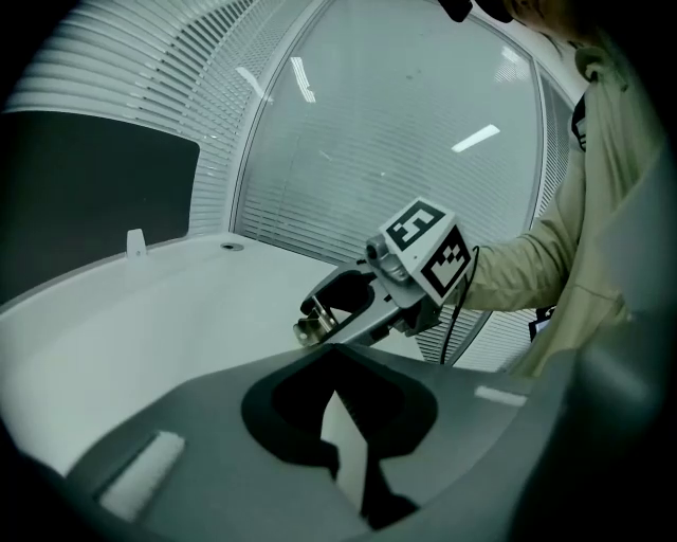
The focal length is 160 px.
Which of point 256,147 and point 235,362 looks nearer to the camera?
point 235,362

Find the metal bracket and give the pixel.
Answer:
(309, 330)

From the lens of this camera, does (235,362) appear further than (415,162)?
No

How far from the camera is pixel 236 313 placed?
208 mm

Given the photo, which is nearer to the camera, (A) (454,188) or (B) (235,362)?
(B) (235,362)

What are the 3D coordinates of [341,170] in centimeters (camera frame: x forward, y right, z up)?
(46.0, 0.5, 31.7)

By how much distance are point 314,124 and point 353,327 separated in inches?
23.73

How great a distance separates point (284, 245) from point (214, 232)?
9.82 inches

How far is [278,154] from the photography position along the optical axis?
1.475 feet

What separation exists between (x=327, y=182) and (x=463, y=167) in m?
0.47

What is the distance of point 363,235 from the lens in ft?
1.72

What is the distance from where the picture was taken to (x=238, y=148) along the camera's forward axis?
0.41 metres

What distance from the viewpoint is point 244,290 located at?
10.36 inches

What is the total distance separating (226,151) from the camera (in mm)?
379

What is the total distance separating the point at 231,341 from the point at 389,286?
19.6 centimetres

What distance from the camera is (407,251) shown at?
5.12 inches

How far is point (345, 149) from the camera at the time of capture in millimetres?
435

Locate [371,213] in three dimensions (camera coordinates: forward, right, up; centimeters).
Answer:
(49.7, 10.5, 18.6)
